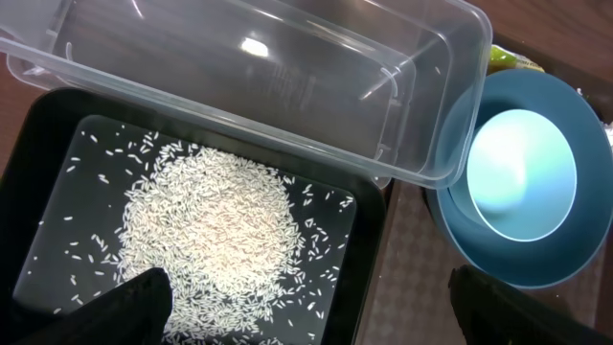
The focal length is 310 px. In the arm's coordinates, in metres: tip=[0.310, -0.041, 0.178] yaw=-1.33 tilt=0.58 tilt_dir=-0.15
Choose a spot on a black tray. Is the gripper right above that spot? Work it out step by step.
Black tray: pixel (39, 163)
Where the gripper would land: (257, 226)
Error right in the picture ≈ -0.164 m
Error up in the picture ≈ 0.050 m
Picture right, in the arm's axes = (cos(yaw), sin(yaw)) = (cos(-1.33), sin(-1.33)) = (0.238, -0.971)
Picture up, in the arm's axes = (-sin(yaw), cos(yaw)) = (0.971, 0.238)
Move = error right · picture right + error up · picture up = -0.164 · (0.238, -0.971) + 0.050 · (0.971, 0.238) = (0.010, 0.171) m
New position = tip + move = (0.310, -0.041) + (0.010, 0.171) = (0.320, 0.130) m
Length of the move = √(0.010² + 0.171²) = 0.171 m
Lined up (within 0.02 m)? 0.171 ≥ 0.02, so no
